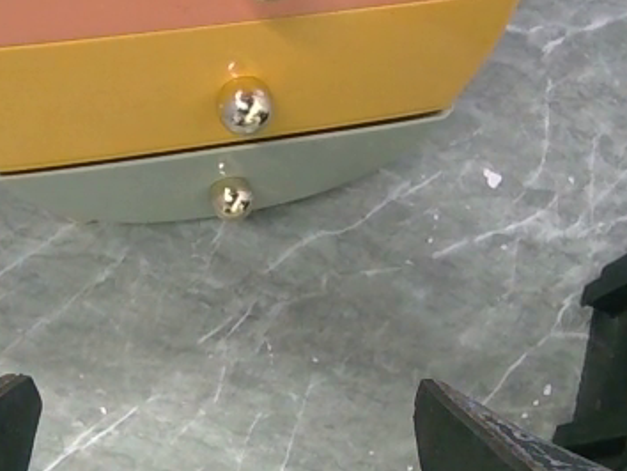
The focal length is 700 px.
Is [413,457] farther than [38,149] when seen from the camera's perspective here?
Yes

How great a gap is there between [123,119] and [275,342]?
16.2cm

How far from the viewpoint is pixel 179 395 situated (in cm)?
36.6

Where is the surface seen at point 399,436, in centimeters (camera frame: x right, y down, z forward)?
(4.8, 11.1, 38.0)

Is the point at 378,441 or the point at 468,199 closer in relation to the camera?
the point at 378,441

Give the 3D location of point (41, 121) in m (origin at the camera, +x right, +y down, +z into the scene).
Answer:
(-0.106, -0.044, 0.267)

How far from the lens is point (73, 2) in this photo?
221 millimetres

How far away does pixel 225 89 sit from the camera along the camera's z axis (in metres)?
0.276

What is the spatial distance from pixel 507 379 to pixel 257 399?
0.479ft

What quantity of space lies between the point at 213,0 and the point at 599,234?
314 mm

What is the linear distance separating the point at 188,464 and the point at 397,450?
0.115 m

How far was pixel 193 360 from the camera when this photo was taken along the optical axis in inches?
14.76

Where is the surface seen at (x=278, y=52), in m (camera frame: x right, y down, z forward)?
(-0.013, -0.068, 0.268)

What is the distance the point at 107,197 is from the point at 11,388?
0.691 ft

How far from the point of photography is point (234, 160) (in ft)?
1.081

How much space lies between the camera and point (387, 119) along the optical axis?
0.336 m

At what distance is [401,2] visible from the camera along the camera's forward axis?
0.873 feet

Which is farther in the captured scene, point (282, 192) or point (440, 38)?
point (282, 192)

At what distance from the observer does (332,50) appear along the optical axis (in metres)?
0.277

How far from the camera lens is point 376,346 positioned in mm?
398

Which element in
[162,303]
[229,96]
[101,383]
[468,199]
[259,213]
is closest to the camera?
[229,96]

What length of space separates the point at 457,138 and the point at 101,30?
0.279m

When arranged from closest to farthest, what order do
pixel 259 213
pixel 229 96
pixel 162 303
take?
1. pixel 229 96
2. pixel 162 303
3. pixel 259 213
